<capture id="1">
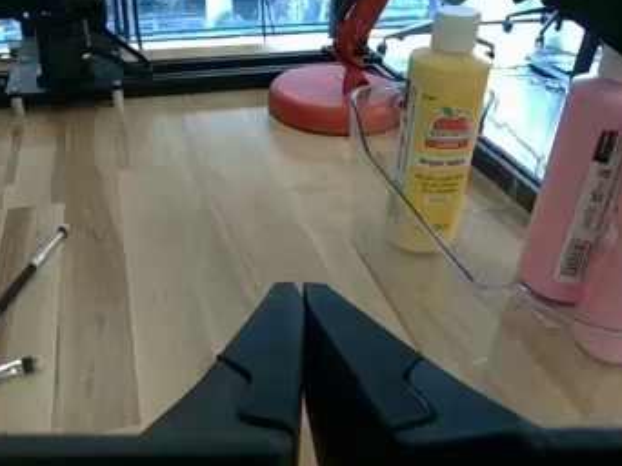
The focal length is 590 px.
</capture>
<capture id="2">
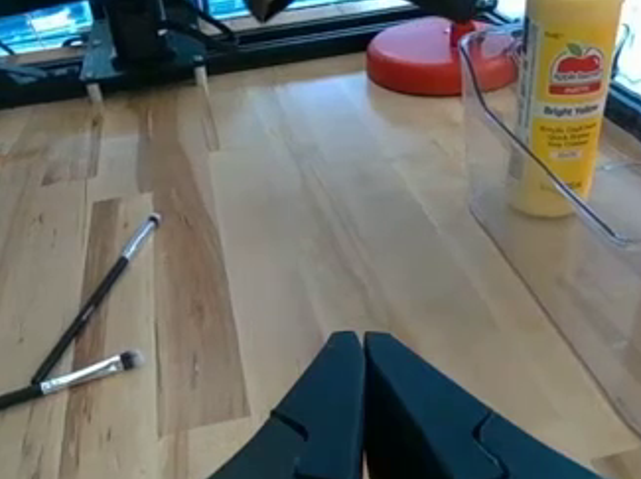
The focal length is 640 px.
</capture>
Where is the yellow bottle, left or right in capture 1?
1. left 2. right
2. right

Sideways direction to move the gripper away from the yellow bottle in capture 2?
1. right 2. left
2. left

